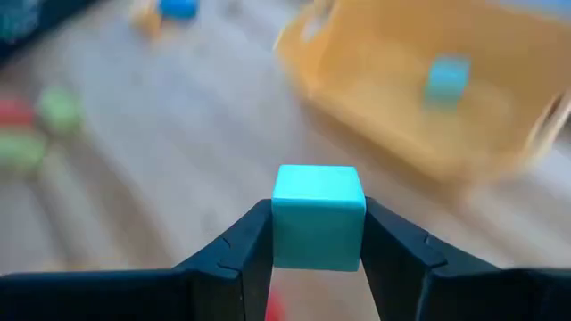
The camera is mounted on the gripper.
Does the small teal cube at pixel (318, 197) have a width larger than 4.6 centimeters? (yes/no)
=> no
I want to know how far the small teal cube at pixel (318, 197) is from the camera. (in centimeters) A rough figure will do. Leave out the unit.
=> 9
